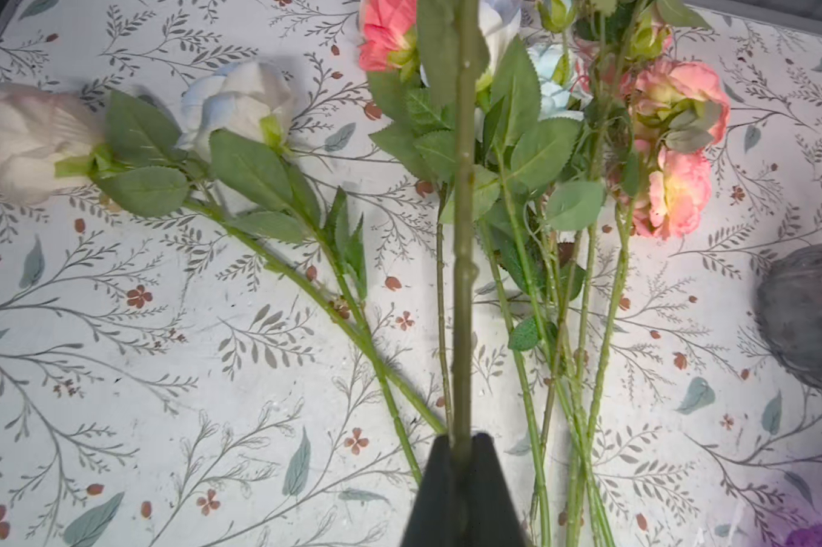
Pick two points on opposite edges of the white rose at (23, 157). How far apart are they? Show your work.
Physical size ≈ 6.4 cm
Endpoints: (10, 200), (45, 92)
Size in pixels = √((45 - 10)² + (200 - 92)²) = 114 px
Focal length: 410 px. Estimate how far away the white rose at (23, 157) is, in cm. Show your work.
Distance from the camera = focal length · physical size / size in pixels = 410 · 6.4 / 114 = 23.0 cm
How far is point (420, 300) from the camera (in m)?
0.292
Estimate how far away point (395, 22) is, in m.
0.298
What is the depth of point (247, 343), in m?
0.268
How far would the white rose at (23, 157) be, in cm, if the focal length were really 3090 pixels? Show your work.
Distance from the camera = focal length · physical size / size in pixels = 3090 · 6.4 / 114 = 173.5 cm
